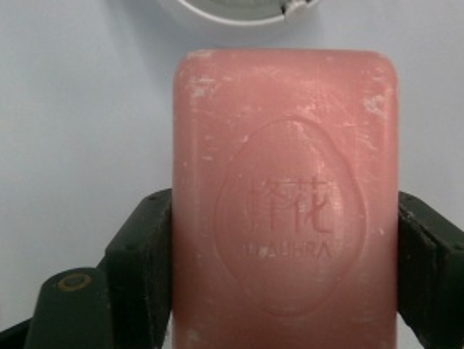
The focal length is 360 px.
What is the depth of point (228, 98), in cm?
7.5
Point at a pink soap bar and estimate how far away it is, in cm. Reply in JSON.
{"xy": [284, 207], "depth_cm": 7.5}
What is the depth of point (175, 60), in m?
0.181
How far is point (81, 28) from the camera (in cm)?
18.0
